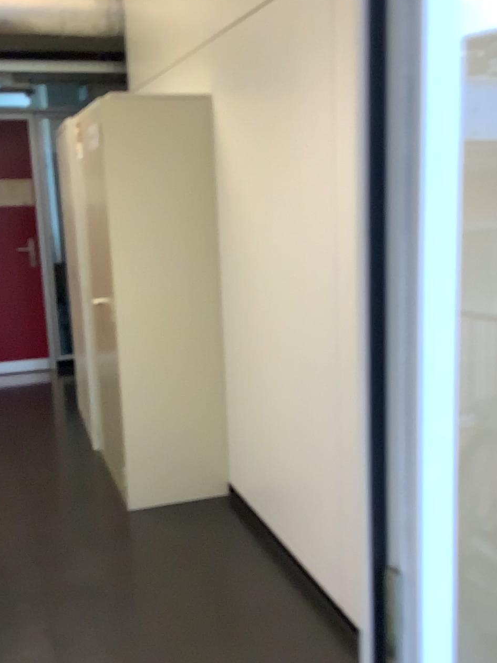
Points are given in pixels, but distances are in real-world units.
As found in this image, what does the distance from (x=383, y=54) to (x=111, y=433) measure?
3848 mm

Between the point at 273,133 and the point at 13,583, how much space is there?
1979mm

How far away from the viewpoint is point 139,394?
3848 mm

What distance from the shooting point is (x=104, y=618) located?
9.51 feet

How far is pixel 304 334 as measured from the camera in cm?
296

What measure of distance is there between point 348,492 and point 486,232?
121 centimetres

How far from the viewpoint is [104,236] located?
4.00 meters

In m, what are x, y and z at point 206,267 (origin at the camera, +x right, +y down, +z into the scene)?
(-0.20, -0.30, 3.91)

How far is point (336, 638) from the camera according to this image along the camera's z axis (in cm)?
274

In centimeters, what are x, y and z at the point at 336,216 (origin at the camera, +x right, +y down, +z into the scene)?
(28, -37, 265)

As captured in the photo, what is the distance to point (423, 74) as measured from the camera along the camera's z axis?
0.69 m

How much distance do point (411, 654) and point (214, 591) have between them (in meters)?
2.40

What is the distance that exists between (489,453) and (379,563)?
45.8 inches

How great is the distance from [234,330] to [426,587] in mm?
3106

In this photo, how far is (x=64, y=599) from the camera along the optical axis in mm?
3051

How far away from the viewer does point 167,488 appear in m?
3.98

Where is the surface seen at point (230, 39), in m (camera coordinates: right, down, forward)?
(-0.08, -1.23, 3.50)

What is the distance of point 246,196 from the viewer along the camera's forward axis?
3481 mm
